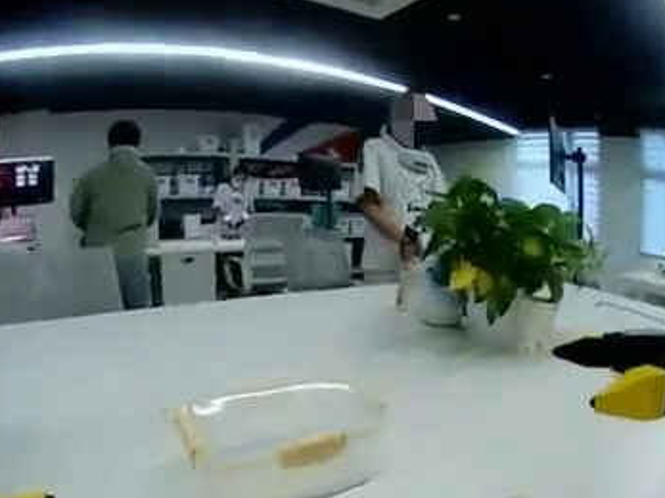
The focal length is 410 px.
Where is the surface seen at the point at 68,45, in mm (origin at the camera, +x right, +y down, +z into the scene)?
(-2376, -2092, 2903)

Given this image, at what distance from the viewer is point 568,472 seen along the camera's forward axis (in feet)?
1.096

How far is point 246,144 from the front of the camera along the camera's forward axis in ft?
19.431

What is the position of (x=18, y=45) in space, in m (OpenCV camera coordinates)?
(-2.805, -2.127, 2.609)

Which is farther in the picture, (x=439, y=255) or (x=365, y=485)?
(x=439, y=255)

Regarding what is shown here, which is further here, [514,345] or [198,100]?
[198,100]

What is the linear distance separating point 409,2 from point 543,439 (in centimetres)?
299.6

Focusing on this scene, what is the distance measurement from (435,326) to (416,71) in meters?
4.133

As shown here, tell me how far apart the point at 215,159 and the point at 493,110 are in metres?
4.019

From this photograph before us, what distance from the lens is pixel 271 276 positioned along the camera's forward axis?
9.559ft

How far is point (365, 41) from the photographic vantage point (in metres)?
3.705

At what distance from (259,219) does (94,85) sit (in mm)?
3542

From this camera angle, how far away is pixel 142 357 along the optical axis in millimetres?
638

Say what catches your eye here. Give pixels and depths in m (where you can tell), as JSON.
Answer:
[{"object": "clear plastic food container", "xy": [280, 447]}, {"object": "green plant", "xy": [501, 249], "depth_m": 0.702}, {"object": "white tabletop", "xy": [152, 359], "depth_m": 0.633}]

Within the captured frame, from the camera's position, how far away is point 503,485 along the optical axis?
32.5cm

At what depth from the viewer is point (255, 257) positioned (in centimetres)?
290.1

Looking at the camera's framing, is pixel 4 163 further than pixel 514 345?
Yes

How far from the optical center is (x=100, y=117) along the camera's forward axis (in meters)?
4.682
